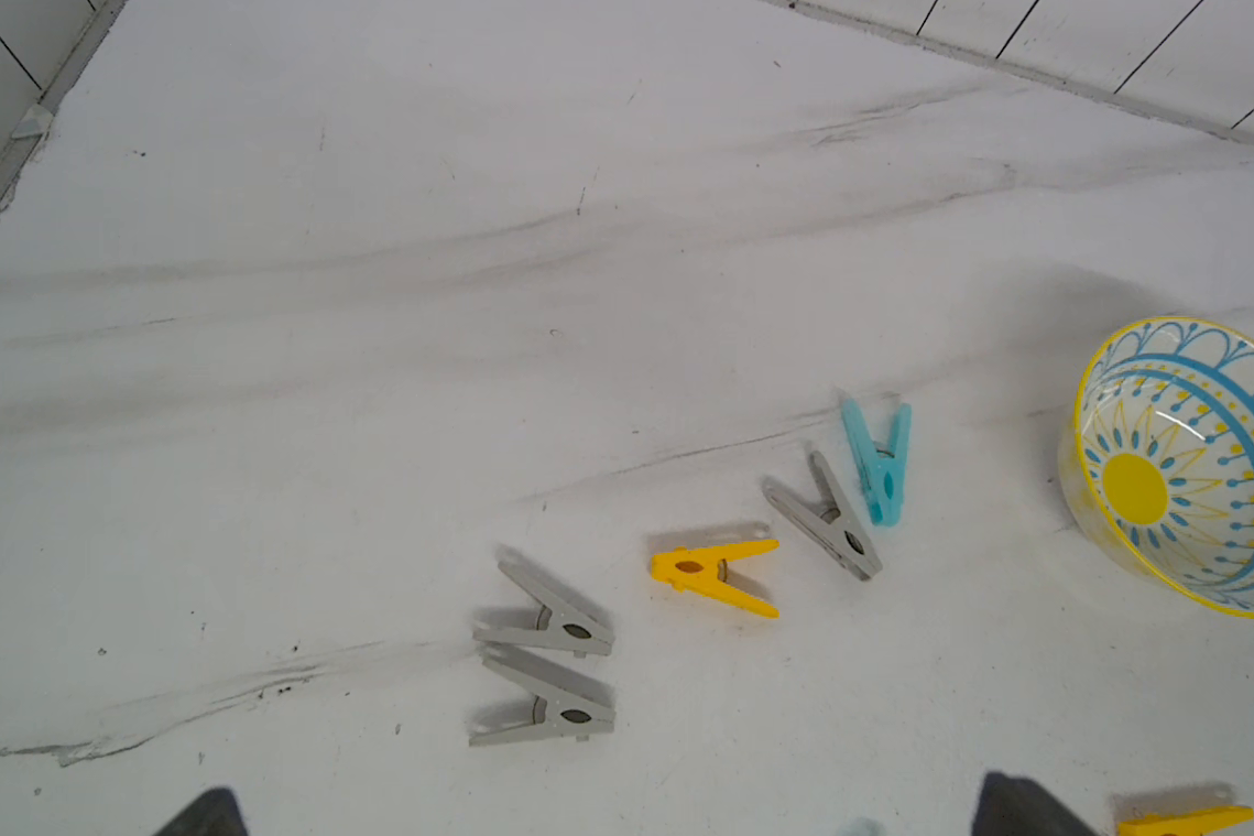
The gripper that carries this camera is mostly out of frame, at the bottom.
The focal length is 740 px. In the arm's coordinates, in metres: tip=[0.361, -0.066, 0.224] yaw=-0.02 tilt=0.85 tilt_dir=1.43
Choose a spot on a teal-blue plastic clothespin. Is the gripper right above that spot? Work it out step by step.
Teal-blue plastic clothespin: pixel (881, 465)
Spot straight below the gripper: (524, 740)
Error right in the picture ≈ 0.158 m
Error up in the picture ≈ 0.106 m
Picture right, in the arm's axes = (cos(yaw), sin(yaw)) = (cos(-0.02), sin(-0.02)) = (1.000, -0.020)
Picture up, in the arm's axes = (-sin(yaw), cos(yaw)) = (0.020, 1.000)
Move = error right * picture right + error up * picture up = 0.158 * (1.000, -0.020) + 0.106 * (0.020, 1.000) = (0.160, 0.103) m
New position = tip + move = (0.361, -0.066) + (0.160, 0.103) = (0.521, 0.037) m
Distance to move = sqrt(0.160^2 + 0.103^2) = 0.190 m
Lined up (within 0.02 m)? 0.190 >= 0.02, so no
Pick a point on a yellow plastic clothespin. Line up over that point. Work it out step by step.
Yellow plastic clothespin: pixel (697, 571)
Spot straight below the gripper: (524, 740)
Error right in the picture ≈ 0.070 m
Error up in the picture ≈ 0.060 m
Picture right, in the arm's axes = (cos(yaw), sin(yaw)) = (cos(-0.02), sin(-0.02)) = (1.000, -0.020)
Picture up, in the arm's axes = (-sin(yaw), cos(yaw)) = (0.020, 1.000)
Move = error right * picture right + error up * picture up = 0.070 * (1.000, -0.020) + 0.060 * (0.020, 1.000) = (0.071, 0.059) m
New position = tip + move = (0.361, -0.066) + (0.071, 0.059) = (0.432, -0.007) m
Distance to move = sqrt(0.071^2 + 0.059^2) = 0.092 m
Lined up already (within 0.02 m)? 0.092 >= 0.02, so no
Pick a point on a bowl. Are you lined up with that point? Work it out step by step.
Bowl: pixel (1211, 488)
Spot straight below the gripper: (524, 740)
Error right in the picture ≈ 0.313 m
Error up in the picture ≈ 0.097 m
Picture right, in the arm's axes = (cos(yaw), sin(yaw)) = (cos(-0.02), sin(-0.02)) = (1.000, -0.020)
Picture up, in the arm's axes = (-sin(yaw), cos(yaw)) = (0.020, 1.000)
Move = error right * picture right + error up * picture up = 0.313 * (1.000, -0.020) + 0.097 * (0.020, 1.000) = (0.315, 0.091) m
New position = tip + move = (0.361, -0.066) + (0.315, 0.091) = (0.676, 0.025) m
Distance to move = sqrt(0.315^2 + 0.091^2) = 0.328 m
Lined up (within 0.02 m)? 0.328 >= 0.02, so no
